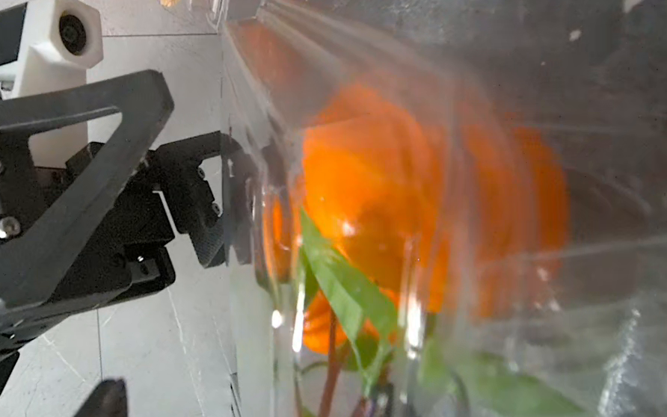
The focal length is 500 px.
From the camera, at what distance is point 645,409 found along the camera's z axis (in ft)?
0.440

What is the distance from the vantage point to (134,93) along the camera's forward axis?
144mm

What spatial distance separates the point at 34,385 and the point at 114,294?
0.541 meters

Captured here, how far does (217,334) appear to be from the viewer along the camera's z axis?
69.6 centimetres

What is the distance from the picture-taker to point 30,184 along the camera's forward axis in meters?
0.152

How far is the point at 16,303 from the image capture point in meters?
0.144

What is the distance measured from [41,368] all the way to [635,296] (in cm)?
68.1

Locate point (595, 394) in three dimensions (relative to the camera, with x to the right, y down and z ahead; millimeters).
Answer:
(62, 40, 144)

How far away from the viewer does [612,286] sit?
0.134 meters

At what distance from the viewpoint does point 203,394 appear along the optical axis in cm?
70.9

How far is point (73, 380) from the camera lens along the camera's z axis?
643 millimetres

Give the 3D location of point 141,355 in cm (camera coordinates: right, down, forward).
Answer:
(-25.5, 17.7, 66.5)

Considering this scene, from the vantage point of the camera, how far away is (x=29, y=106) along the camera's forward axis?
0.147m

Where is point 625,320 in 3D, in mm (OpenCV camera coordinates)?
(65, 22, 133)
